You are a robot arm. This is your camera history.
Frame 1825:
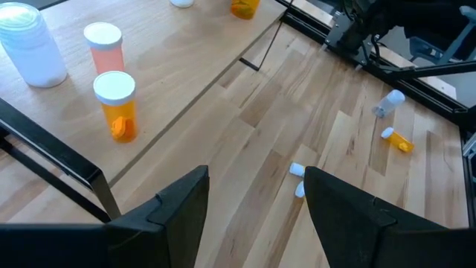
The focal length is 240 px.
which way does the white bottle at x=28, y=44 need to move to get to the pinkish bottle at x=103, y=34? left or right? right
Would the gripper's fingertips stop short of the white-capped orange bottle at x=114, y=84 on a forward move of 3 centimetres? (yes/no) Yes.
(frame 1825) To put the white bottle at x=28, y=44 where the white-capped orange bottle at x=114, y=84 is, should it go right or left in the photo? right
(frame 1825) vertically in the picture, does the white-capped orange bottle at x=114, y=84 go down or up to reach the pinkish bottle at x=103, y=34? up
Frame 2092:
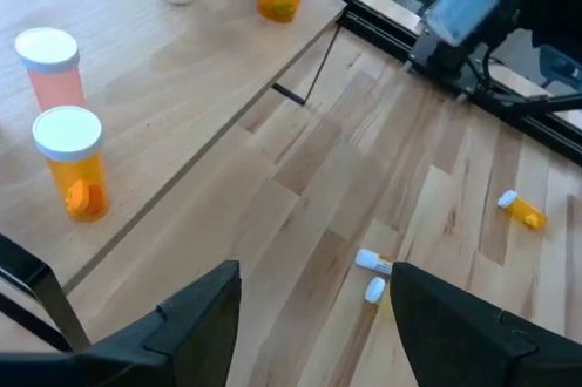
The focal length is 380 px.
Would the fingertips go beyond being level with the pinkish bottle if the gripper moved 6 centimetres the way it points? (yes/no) No.
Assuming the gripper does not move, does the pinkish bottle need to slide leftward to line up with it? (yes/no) No.
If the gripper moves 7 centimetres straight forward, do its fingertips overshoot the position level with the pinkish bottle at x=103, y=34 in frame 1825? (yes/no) No.
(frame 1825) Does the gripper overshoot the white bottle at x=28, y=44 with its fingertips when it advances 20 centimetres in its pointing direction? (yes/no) Yes.
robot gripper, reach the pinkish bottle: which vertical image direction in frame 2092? up
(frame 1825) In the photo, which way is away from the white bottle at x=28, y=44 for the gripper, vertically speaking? down
